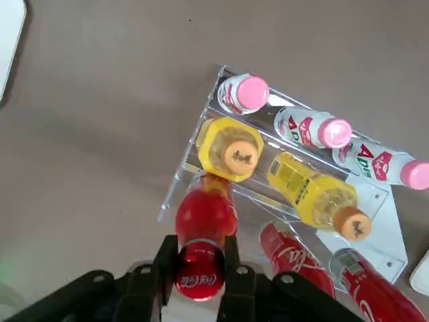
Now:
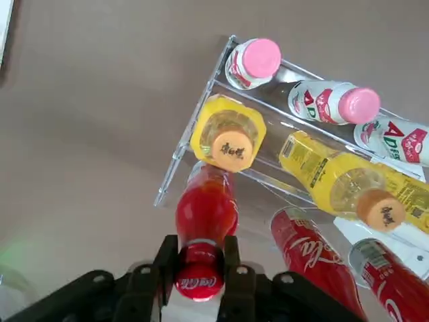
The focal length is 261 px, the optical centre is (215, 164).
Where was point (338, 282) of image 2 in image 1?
[319, 284]
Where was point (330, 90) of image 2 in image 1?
[311, 118]
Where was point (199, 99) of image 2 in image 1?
[193, 121]
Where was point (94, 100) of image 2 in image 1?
[94, 120]
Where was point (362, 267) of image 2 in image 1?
[340, 273]
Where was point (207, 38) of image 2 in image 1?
[201, 66]
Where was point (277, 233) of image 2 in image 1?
[266, 244]
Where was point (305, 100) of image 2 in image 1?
[290, 125]
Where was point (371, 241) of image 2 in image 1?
[348, 250]
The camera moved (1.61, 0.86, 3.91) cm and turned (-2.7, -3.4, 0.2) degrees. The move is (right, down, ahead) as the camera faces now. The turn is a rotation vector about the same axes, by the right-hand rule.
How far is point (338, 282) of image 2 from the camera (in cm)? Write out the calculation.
Same point in image 1: (319, 284)
Lens distortion: small
With the camera's turn undone = (319, 284) rotated by (2.7, 3.4, -0.2) degrees = (335, 272)
Disparity in y = 272 − 282 = -10 px
Pixels from centre = 272 − 164 = 108 px
Depth = (focal length × move down − pixels from centre × move ahead) / disparity = (261 × 0.86 − 108 × 3.91) / (-10) = (224.46 − 422.28) / (-10) = -197.82 / (-10) = 19.8 cm
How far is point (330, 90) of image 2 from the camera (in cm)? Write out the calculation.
Same point in image 1: (311, 118)
Lens distortion: small
With the camera's turn undone = (311, 118) rotated by (2.7, 3.4, -0.2) degrees = (330, 104)
Disparity in y = 104 − 90 = 14 px
Pixels from centre = 104 − 164 = -60 px
Depth = (focal length × move down − pixels from centre × move ahead) / disparity = (261 × 0.86 − (-60) × 3.91) / 14 = (224.46 − (-234.6)) / 14 = 459.06 / 14 = 32.8 cm
